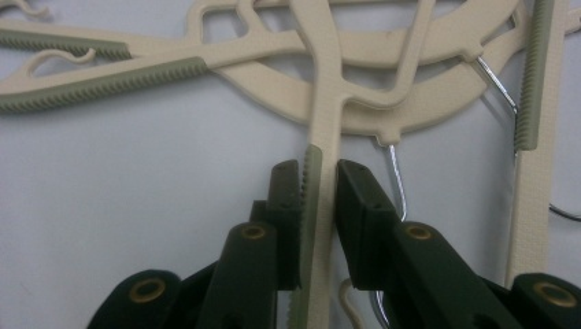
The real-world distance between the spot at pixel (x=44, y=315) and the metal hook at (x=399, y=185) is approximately 13 cm.
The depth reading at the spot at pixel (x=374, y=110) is 12 cm.
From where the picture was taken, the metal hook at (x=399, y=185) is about 12 cm away.
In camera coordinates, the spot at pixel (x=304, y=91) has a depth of 12 cm.
